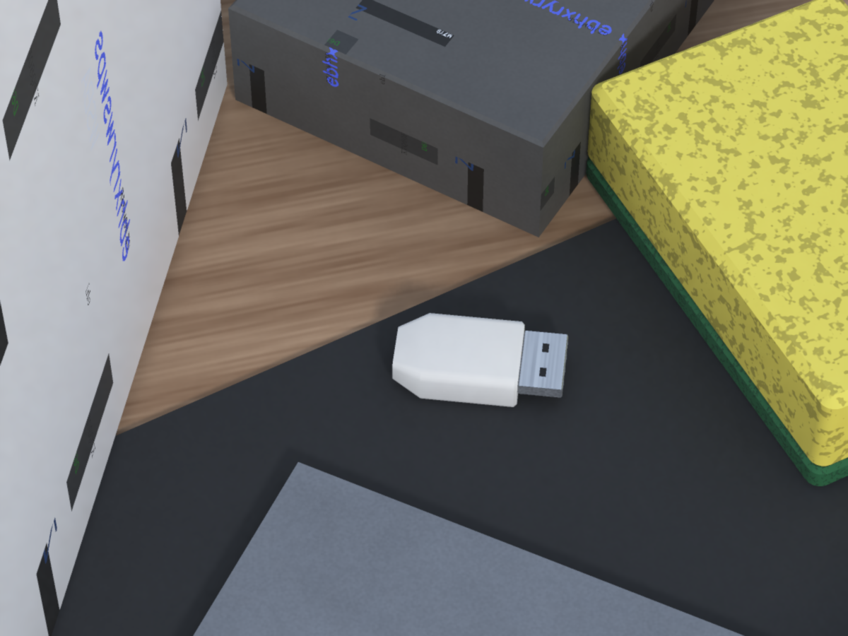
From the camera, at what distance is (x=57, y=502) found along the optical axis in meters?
0.52

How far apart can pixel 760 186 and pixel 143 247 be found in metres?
0.12

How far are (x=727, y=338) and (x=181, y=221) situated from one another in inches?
4.67

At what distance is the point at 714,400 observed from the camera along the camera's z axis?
22.37 inches

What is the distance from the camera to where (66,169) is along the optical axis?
492 mm

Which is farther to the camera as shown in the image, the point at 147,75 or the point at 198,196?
the point at 198,196

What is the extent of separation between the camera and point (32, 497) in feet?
1.65

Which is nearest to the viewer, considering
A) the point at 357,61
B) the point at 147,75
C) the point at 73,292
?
the point at 73,292

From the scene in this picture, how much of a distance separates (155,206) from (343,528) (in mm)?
78

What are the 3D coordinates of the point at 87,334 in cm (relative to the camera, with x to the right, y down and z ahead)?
(-6.3, 0.3, 52.6)

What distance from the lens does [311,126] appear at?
610 millimetres

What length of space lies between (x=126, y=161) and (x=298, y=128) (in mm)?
84

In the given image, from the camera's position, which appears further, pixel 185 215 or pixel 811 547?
pixel 185 215

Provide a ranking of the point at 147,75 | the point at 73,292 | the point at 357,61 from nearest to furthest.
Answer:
the point at 73,292, the point at 147,75, the point at 357,61

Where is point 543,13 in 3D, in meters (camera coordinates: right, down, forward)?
(0.025, -0.065, 0.594)

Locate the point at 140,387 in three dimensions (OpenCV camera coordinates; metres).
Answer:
(-0.058, 0.014, 0.572)

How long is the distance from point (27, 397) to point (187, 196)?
0.12m

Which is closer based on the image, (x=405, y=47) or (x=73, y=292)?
(x=73, y=292)

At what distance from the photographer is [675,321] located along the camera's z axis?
1.905 feet

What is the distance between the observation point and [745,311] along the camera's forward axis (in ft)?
1.81

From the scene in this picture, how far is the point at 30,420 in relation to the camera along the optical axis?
19.41 inches

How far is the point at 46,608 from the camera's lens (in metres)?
0.53
